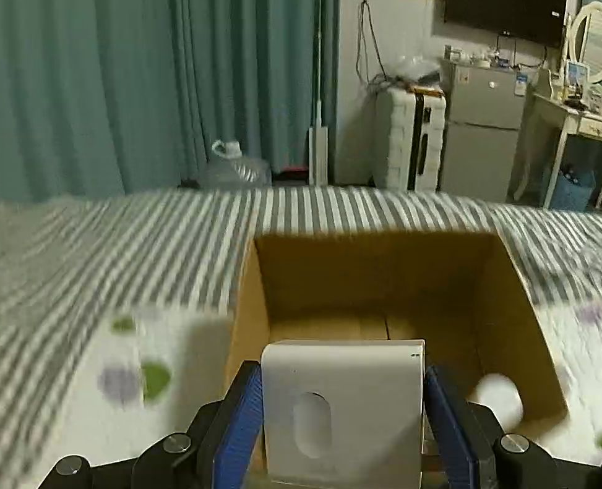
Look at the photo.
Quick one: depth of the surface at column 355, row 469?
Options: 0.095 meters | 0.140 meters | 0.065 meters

0.095 meters

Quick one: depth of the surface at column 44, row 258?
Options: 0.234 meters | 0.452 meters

0.452 meters

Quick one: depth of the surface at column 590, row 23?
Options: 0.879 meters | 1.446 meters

1.446 meters

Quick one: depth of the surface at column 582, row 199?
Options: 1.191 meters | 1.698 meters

1.698 meters

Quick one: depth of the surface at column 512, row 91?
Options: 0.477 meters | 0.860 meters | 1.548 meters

1.548 meters

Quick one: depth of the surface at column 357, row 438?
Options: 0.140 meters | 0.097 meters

0.097 meters

